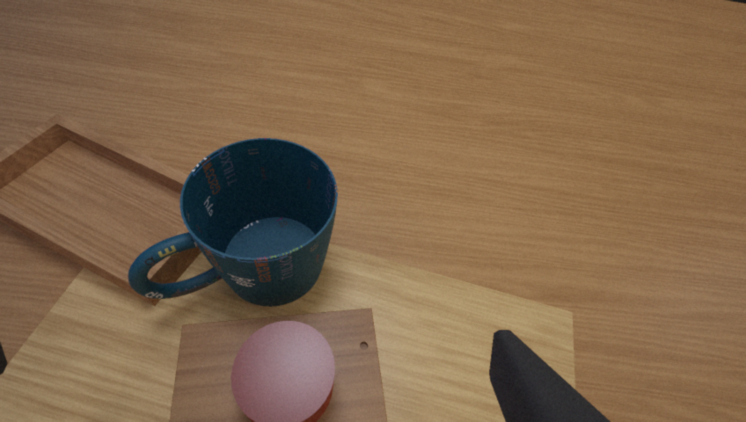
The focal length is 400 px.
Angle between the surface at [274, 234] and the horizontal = 0 degrees
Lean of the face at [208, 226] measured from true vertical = 6 degrees
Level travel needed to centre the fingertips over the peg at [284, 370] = 3.0 centimetres
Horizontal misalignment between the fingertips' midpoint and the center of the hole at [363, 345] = 6.8 centimetres
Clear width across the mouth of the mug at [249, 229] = 8.9 centimetres
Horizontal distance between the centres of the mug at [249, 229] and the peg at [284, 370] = 9.7 centimetres
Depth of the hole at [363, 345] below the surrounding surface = 0.4 centimetres
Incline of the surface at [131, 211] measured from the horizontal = 0 degrees
